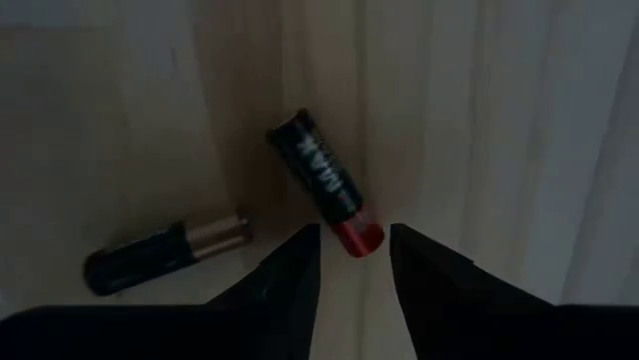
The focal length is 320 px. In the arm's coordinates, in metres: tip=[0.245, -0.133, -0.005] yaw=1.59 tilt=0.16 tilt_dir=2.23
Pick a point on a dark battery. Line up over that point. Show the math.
Dark battery: pixel (326, 184)
Where the gripper would land: (353, 236)
Gap right in the picture ≈ -0.011 m
Gap up in the picture ≈ 0.021 m
Picture right, in the arm's axes = (cos(yaw), sin(yaw)) = (cos(1.59), sin(1.59)) = (-0.019, 1.000)
Picture up, in the arm's axes = (-sin(yaw), cos(yaw)) = (-1.000, -0.019)
Move = gap right × picture right + gap up × picture up = -0.011 × (-0.019, 1.000) + 0.021 × (-1.000, -0.019) = (-0.021, -0.011) m
Target = tip + move = (0.245, -0.133) + (-0.021, -0.011) = (0.224, -0.144) m
Distance to move = √((-0.021)² + (-0.011)²) = 0.024 m
Lined up to begin with (within 0.02 m)? 0.024 ≥ 0.02, so no
